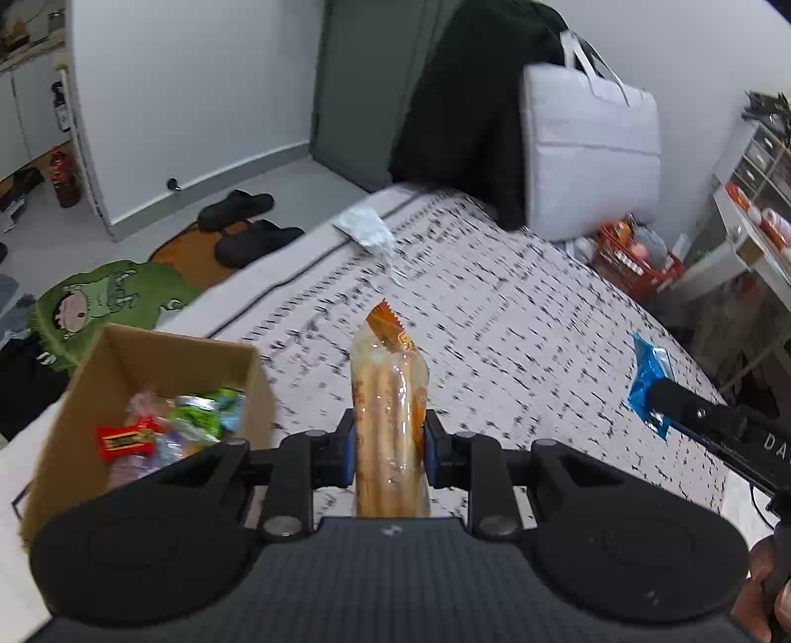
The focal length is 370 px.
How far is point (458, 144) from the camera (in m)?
0.494
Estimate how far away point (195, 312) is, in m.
0.379
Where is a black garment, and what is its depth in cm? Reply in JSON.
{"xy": [460, 137], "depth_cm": 48.8}
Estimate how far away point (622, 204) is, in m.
0.549
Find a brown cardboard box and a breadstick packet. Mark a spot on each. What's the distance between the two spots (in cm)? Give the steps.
Brown cardboard box: pixel (127, 360), depth ~ 26.8 cm
Breadstick packet: pixel (388, 367), depth ~ 12.9 cm
Offset across the image ~ 23.4 cm
Depth offset = 26.8 - 12.9 = 13.9 cm
Straight-line distance = sqrt(offset across the image**2 + depth offset**2) = sqrt(23.4**2 + 13.9**2) = 27.2 cm
